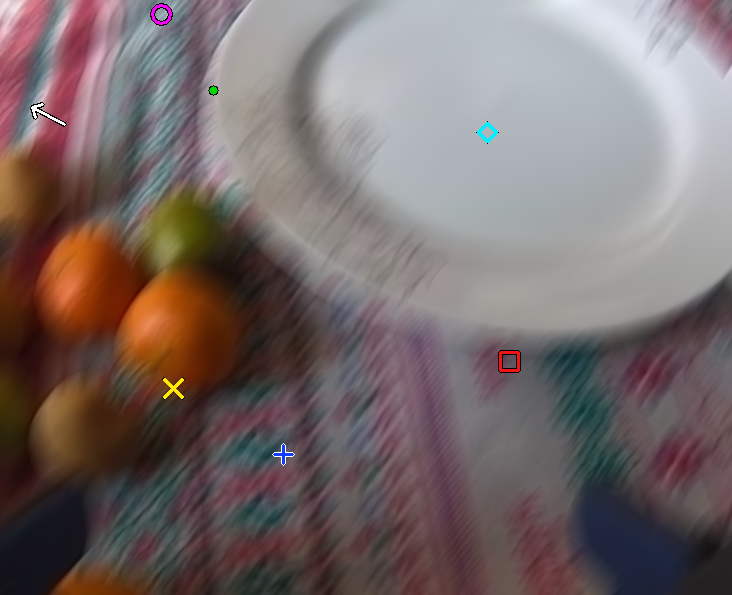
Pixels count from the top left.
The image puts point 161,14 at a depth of 290 mm.
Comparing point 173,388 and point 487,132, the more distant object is point 487,132.
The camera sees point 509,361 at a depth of 212 mm.
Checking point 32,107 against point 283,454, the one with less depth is point 283,454.
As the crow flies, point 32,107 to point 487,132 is 173 mm.
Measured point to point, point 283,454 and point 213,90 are 130 mm apart.
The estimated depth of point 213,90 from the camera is 251 mm.
